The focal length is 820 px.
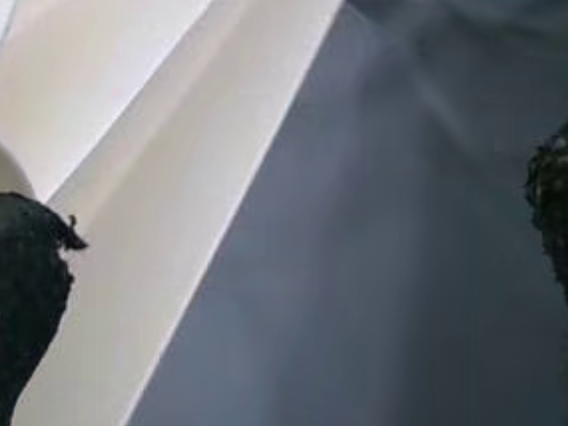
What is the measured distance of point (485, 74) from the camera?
1.394 ft

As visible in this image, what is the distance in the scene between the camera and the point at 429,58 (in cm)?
46.0

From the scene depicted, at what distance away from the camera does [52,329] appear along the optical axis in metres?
0.098

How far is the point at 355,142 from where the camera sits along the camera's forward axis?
403mm

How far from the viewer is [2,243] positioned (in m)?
0.082

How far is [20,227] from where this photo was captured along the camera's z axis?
86mm

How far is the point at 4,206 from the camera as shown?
0.288ft
